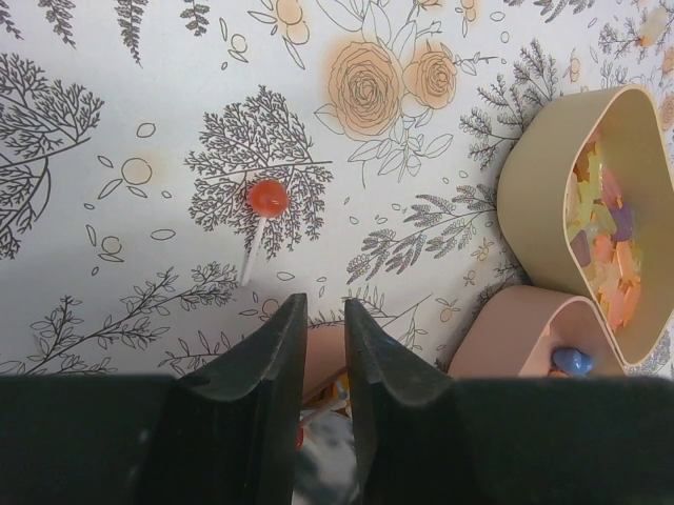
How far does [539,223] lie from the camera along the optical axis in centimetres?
20.6

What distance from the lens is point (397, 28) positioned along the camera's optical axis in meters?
0.178

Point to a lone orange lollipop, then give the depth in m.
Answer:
[268,197], 0.153 m

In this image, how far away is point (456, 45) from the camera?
0.647 feet

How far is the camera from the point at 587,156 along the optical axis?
0.833 feet

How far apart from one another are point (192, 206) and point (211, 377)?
0.085 meters

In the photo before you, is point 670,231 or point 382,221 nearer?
point 382,221

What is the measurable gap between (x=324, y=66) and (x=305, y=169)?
0.041m

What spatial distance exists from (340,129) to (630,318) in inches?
10.81

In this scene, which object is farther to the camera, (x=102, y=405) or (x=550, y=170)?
(x=550, y=170)

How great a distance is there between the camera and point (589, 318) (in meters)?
0.240

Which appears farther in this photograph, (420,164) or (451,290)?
(451,290)

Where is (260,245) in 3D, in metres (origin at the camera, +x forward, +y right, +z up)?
(0.163, -0.027, 0.004)

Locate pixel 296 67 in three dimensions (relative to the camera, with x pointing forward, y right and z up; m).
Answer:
(0.157, -0.012, 0.072)

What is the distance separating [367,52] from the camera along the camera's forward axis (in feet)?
0.564

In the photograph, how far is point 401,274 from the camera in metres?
0.206

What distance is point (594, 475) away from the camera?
29 millimetres

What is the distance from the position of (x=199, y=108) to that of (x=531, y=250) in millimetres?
182
